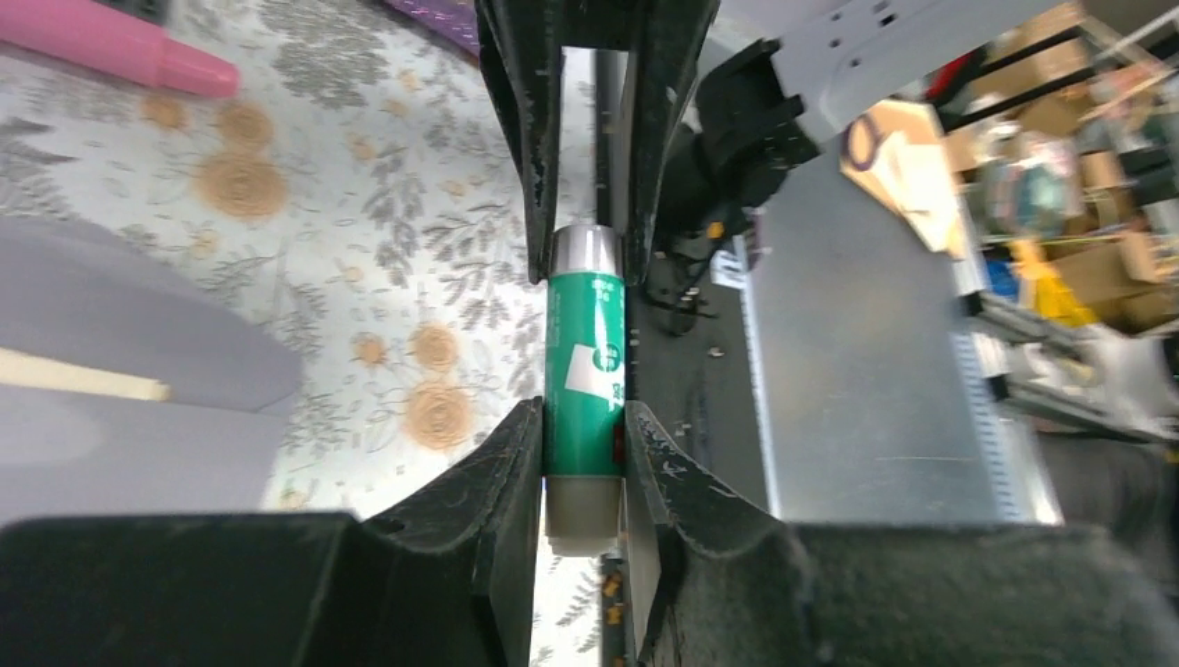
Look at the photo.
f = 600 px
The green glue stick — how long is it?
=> 7.7 cm
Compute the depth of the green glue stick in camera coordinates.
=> 14.1 cm
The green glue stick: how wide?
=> 1.8 cm
